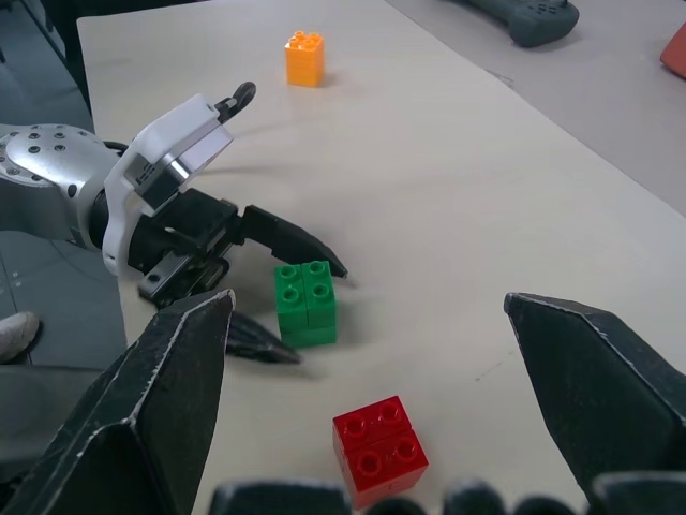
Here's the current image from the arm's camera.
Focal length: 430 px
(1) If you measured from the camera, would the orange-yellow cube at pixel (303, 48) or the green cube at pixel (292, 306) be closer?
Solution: The green cube.
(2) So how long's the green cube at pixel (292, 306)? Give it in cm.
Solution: 3.5 cm.
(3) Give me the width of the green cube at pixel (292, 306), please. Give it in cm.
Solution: 1.5 cm.
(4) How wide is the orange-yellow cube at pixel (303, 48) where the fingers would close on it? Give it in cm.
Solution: 3.9 cm.
